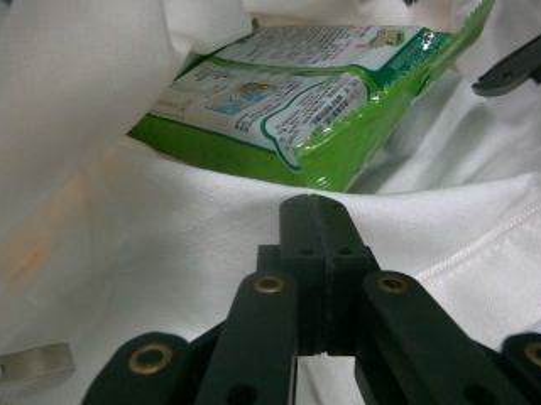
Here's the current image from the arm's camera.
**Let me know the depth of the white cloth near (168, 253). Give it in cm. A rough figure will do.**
roughly 13 centimeters

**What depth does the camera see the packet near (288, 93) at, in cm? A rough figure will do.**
roughly 15 centimeters

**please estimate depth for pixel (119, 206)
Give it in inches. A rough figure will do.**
roughly 5 inches

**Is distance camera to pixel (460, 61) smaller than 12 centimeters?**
no

